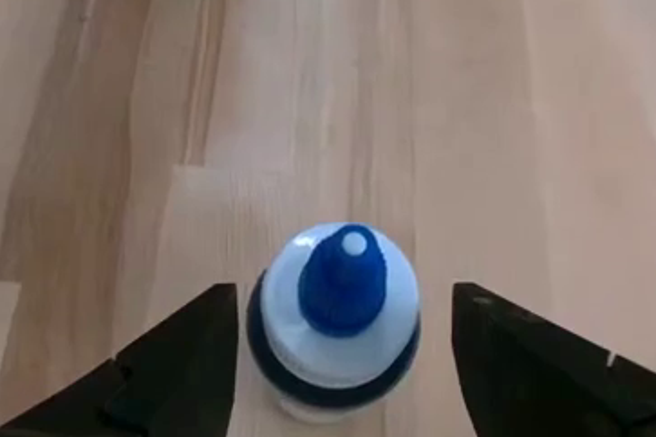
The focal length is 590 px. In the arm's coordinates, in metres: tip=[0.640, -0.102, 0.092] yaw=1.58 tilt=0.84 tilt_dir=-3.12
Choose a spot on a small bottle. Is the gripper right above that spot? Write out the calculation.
Small bottle: pixel (331, 329)
Going straight down, the gripper lands at: (351, 305)
Offset right in the picture: about -0.004 m
Offset up in the picture: about -0.008 m
Picture right, in the arm's axes = (cos(yaw), sin(yaw)) = (cos(1.58), sin(1.58)) = (-0.009, 1.000)
Picture up, in the arm's axes = (-sin(yaw), cos(yaw)) = (-1.000, -0.009)
Move = offset right * picture right + offset up * picture up = -0.004 * (-0.009, 1.000) + (-0.008) * (-1.000, -0.009) = (0.008, -0.004) m
Goal = tip + move = (0.640, -0.102) + (0.008, -0.004) = (0.648, -0.106) m
Length of the move = sqrt(0.008^2 + (-0.004)^2) = 0.009 m
Lined up (within 0.02 m)? 0.009 < 0.02, so yes
